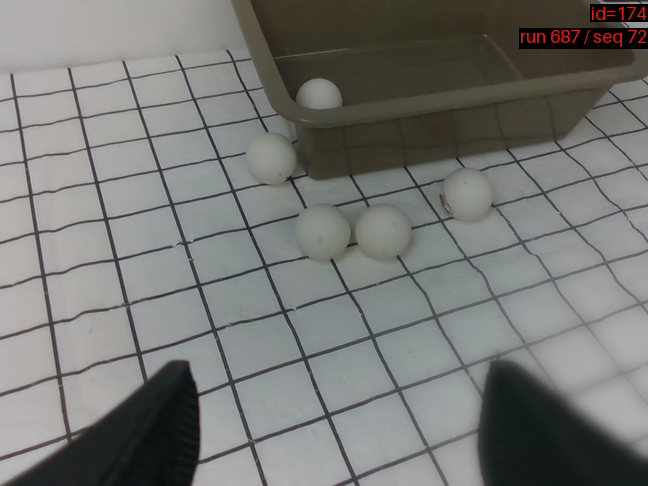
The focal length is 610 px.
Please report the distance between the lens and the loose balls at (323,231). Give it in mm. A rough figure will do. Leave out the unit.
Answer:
422
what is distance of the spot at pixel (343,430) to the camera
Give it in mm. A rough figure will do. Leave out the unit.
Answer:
363
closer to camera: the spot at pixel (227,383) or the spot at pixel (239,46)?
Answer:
spot at pixel (227,383)
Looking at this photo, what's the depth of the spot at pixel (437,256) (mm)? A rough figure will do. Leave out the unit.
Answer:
454
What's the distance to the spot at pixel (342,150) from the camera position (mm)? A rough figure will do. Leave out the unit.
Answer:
459
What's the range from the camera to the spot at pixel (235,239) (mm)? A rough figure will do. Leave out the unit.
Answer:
450
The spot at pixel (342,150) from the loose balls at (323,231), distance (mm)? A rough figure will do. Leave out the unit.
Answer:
73
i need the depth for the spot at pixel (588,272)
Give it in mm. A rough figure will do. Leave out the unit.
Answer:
455
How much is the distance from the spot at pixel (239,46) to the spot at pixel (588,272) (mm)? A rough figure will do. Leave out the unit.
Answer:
383
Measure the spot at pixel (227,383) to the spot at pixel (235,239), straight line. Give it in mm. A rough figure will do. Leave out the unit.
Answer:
116
